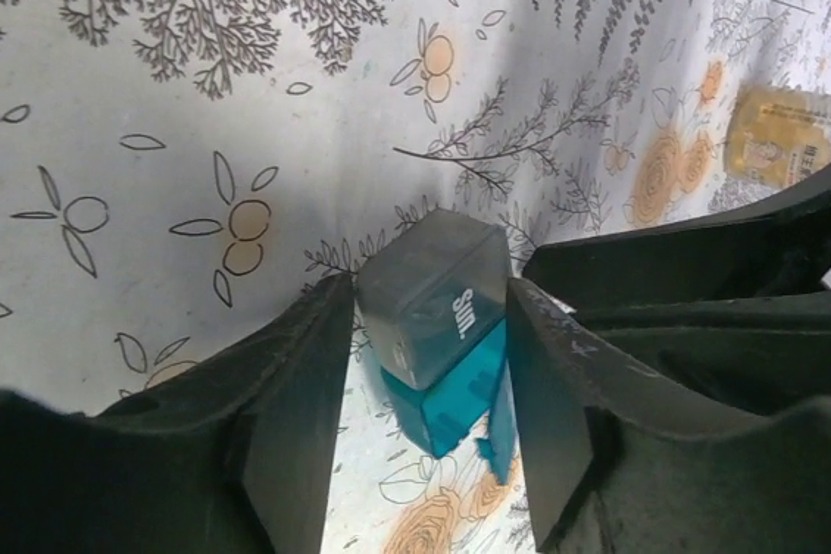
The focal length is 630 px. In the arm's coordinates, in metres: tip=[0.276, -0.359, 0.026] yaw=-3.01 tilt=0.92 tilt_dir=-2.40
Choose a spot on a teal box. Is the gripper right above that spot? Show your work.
Teal box: pixel (440, 410)
Where the gripper would land: (423, 287)
Gap right in the picture ≈ -0.002 m
Gap up in the picture ≈ -0.031 m
Picture right, in the arm's axes = (cos(yaw), sin(yaw)) = (cos(-3.01), sin(-3.01)) = (-0.991, -0.131)
Picture up, in the arm's axes = (-sin(yaw), cos(yaw)) = (0.131, -0.991)
Move = gap right × picture right + gap up × picture up = -0.002 × (-0.991, -0.131) + (-0.031) × (0.131, -0.991) = (-0.002, 0.031) m
New position = tip + move = (0.276, -0.359) + (-0.002, 0.031) = (0.274, -0.328) m
Distance to move = √((-0.002)² + 0.031²) = 0.031 m
Lined up (within 0.02 m)? 0.031 ≥ 0.02, so no
